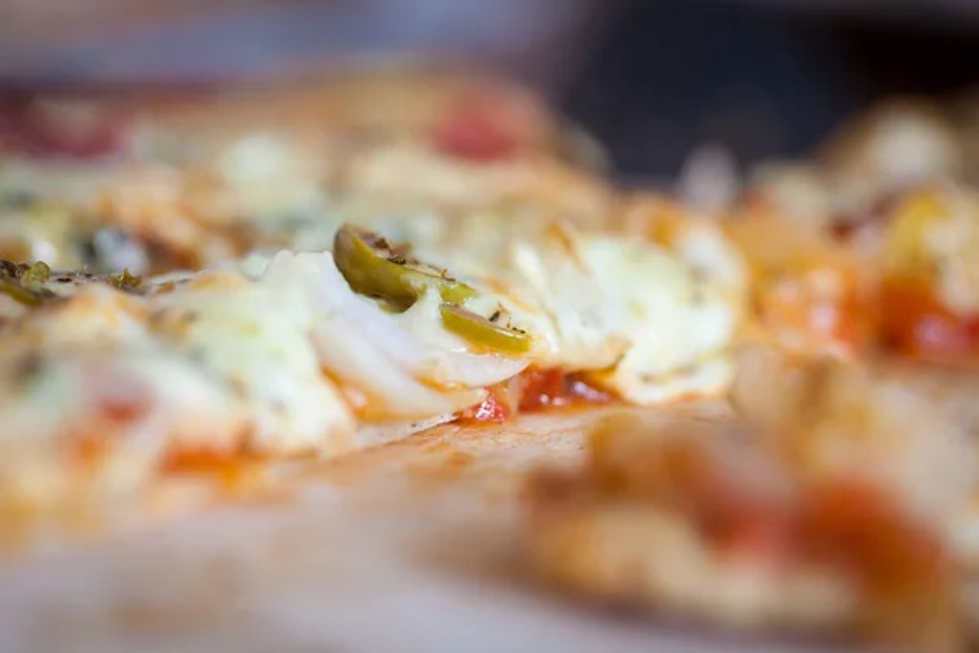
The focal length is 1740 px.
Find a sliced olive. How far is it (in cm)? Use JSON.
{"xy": [390, 270], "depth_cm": 21.3}
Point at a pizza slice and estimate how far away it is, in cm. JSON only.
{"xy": [772, 510], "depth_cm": 16.6}
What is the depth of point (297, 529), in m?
0.182
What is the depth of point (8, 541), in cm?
17.5
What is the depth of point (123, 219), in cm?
26.4
